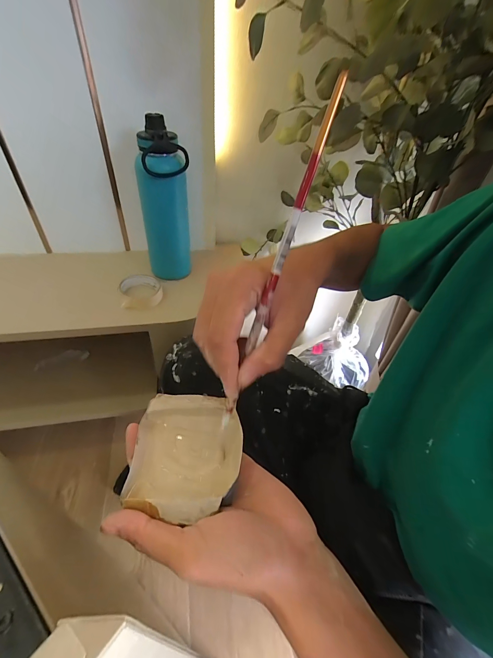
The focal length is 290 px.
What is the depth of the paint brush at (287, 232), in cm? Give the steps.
Edge pixels: (347, 69), (246, 355)
True size across the line of sight: about 21.6 cm
Size in the image = sqrt((347 - 246)^2 + (355 - 69)^2) = 303 px
Distance from the camera = focal length * true size / size in the image = 290 * 21.6 / 303 = 20.7 cm
